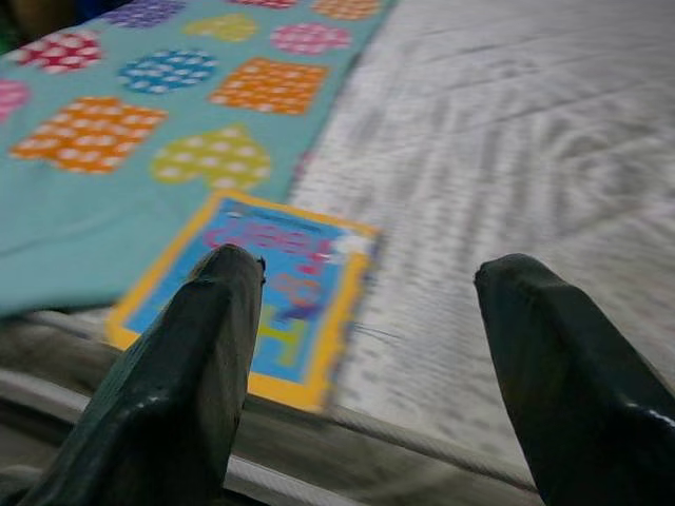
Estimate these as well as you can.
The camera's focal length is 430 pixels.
What depth does the camera see the surface at (97, 91) at, in mm?
535
Depth of the surface at (79, 238) from the viewer, in mm?
359
I'd like the distance from the camera to the surface at (427, 32). Give it in mm.
707
Estimate depth: the surface at (20, 285). Give it in mm.
322
